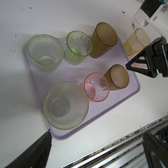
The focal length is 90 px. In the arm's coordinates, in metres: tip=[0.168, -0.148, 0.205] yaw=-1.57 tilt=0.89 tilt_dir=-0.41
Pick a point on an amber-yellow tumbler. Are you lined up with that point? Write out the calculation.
Amber-yellow tumbler: at (136, 41)
Spot straight below the gripper: (75, 128)
Offset right in the picture ≈ 0.231 m
Offset up in the picture ≈ 0.280 m
Picture right, in the arm's axes = (cos(yaw), sin(yaw)) = (cos(-1.57), sin(-1.57)) = (0.001, -1.000)
Picture up, in the arm's axes = (-sin(yaw), cos(yaw)) = (1.000, 0.001)
Move = offset right × picture right + offset up × picture up = 0.231 × (0.001, -1.000) + 0.280 × (1.000, 0.001) = (0.280, -0.231) m
New position = tip + move = (0.168, -0.148) + (0.280, -0.231) = (0.448, -0.379) m
Length of the move = √(0.280² + (-0.231)²) = 0.363 m
Lined up (within 0.02 m)? 0.363 ≥ 0.02, so no
